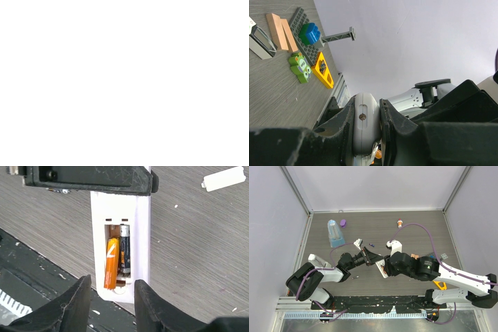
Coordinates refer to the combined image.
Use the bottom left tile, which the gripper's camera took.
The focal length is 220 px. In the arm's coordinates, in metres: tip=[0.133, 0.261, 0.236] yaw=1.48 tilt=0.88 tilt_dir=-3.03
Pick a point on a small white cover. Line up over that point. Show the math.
Small white cover: at (222, 178)
Going straight down, the gripper lands at: (124, 276)
Error right in the picture ≈ 0.114 m
Error up in the picture ≈ 0.135 m
Picture right, in the arm's axes = (cos(yaw), sin(yaw)) = (cos(1.48), sin(1.48)) = (0.091, 0.996)
Picture up, in the arm's axes = (-sin(yaw), cos(yaw)) = (-0.996, 0.091)
Move = error right * picture right + error up * picture up = 0.114 * (0.091, 0.996) + 0.135 * (-0.996, 0.091) = (-0.124, 0.126) m
Target = tip + move = (0.133, 0.261) + (-0.124, 0.126) = (0.009, 0.387) m
Length of the move = sqrt((-0.124)^2 + 0.126^2) = 0.177 m
Lined up before the move (within 0.02 m)? 0.177 >= 0.02, so no
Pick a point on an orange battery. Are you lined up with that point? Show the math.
Orange battery: at (111, 263)
Going straight down, the gripper lands at: (124, 276)
Error right in the picture ≈ -0.009 m
Error up in the picture ≈ 0.012 m
Picture right, in the arm's axes = (cos(yaw), sin(yaw)) = (cos(1.48), sin(1.48)) = (0.091, 0.996)
Picture up, in the arm's axes = (-sin(yaw), cos(yaw)) = (-0.996, 0.091)
Move = error right * picture right + error up * picture up = -0.009 * (0.091, 0.996) + 0.012 * (-0.996, 0.091) = (-0.013, -0.008) m
Target = tip + move = (0.133, 0.261) + (-0.013, -0.008) = (0.120, 0.253) m
Length of the move = sqrt((-0.013)^2 + (-0.008)^2) = 0.015 m
Lined up (within 0.02 m)? 0.015 < 0.02, so yes
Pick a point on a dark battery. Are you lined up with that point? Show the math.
Dark battery: at (124, 250)
Going straight down, the gripper lands at: (124, 276)
Error right in the picture ≈ 0.002 m
Error up in the picture ≈ 0.022 m
Picture right, in the arm's axes = (cos(yaw), sin(yaw)) = (cos(1.48), sin(1.48)) = (0.091, 0.996)
Picture up, in the arm's axes = (-sin(yaw), cos(yaw)) = (-0.996, 0.091)
Move = error right * picture right + error up * picture up = 0.002 * (0.091, 0.996) + 0.022 * (-0.996, 0.091) = (-0.022, 0.004) m
Target = tip + move = (0.133, 0.261) + (-0.022, 0.004) = (0.111, 0.265) m
Length of the move = sqrt((-0.022)^2 + 0.004^2) = 0.022 m
Lined up (within 0.02 m)? 0.022 >= 0.02, so no
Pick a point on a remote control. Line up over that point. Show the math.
Remote control: at (120, 206)
Going straight down, the gripper lands at: (124, 276)
Error right in the picture ≈ 0.000 m
Error up in the picture ≈ 0.056 m
Picture right, in the arm's axes = (cos(yaw), sin(yaw)) = (cos(1.48), sin(1.48)) = (0.091, 0.996)
Picture up, in the arm's axes = (-sin(yaw), cos(yaw)) = (-0.996, 0.091)
Move = error right * picture right + error up * picture up = 0.000 * (0.091, 0.996) + 0.056 * (-0.996, 0.091) = (-0.056, 0.005) m
Target = tip + move = (0.133, 0.261) + (-0.056, 0.005) = (0.077, 0.266) m
Length of the move = sqrt((-0.056)^2 + 0.005^2) = 0.056 m
Lined up before the move (within 0.02 m)? 0.056 >= 0.02, so no
